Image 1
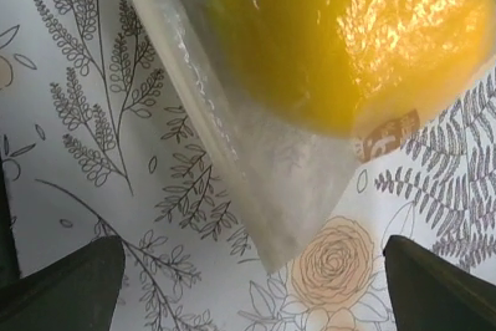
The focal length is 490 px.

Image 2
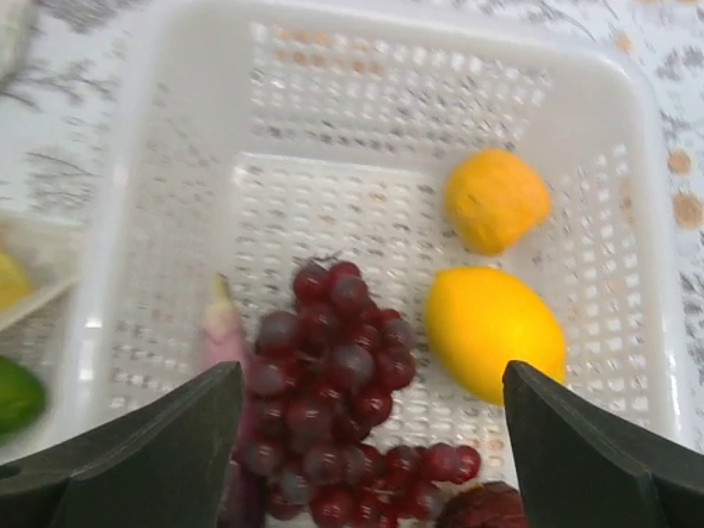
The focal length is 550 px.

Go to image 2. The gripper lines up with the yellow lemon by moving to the right.
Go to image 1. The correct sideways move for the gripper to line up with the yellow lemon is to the right.
